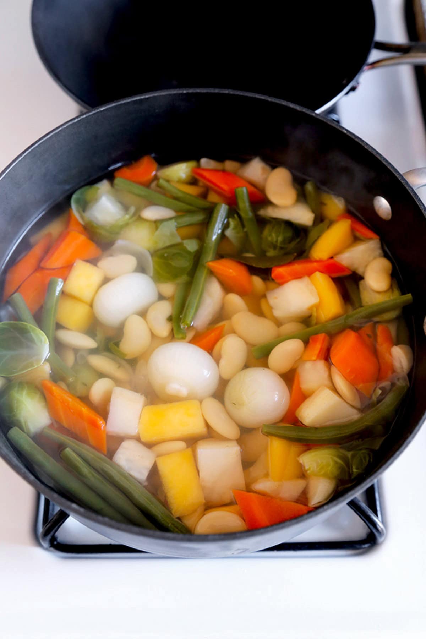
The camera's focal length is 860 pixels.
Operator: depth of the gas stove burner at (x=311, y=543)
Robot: Around 536 millimetres.
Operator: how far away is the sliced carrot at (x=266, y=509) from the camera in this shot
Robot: Around 514 millimetres.
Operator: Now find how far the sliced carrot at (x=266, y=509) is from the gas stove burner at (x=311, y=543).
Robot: Around 44 millimetres.
